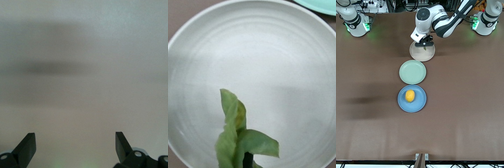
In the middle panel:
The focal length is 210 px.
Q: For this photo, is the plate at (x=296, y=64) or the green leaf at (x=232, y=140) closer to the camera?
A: green leaf
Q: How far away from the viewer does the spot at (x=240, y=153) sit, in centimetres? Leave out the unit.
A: 12.4
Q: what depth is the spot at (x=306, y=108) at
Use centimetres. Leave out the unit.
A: 22.3
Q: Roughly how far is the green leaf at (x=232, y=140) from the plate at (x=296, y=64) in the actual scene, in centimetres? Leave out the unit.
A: 11.6
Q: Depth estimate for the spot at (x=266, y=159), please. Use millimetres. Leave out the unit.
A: 242
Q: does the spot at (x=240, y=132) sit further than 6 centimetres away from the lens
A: yes
